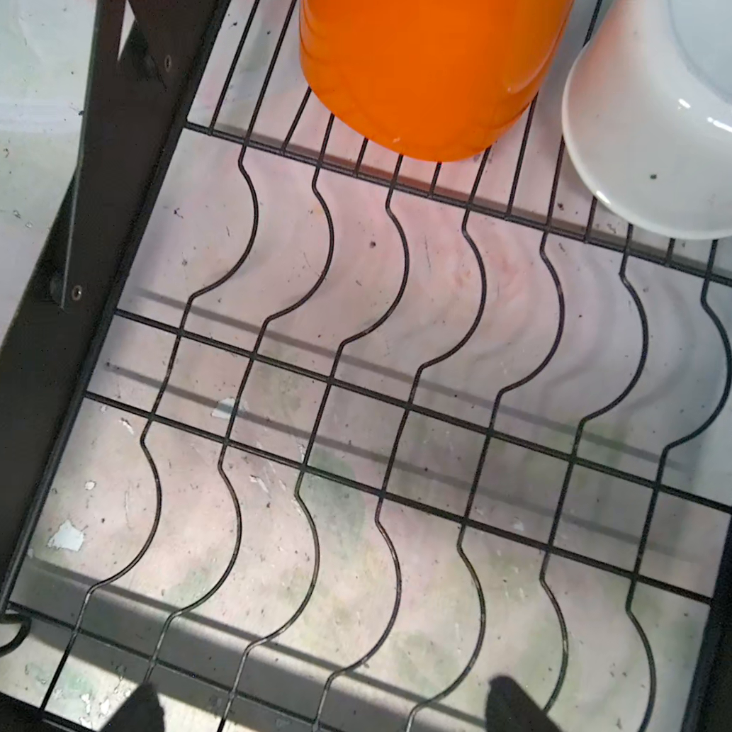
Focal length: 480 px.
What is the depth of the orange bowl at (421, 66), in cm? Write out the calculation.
Actual span ≈ 10.1 cm
Opposite edges: (304, 74), (545, 74)
Span in the image = 545 − 304 = 241 px
Distance = focal length × actual span ÷ span in the image = 480 × 10.1 ÷ 241 = 20.1 cm
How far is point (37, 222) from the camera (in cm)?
25.4
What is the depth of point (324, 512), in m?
0.218
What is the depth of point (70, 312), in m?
0.191
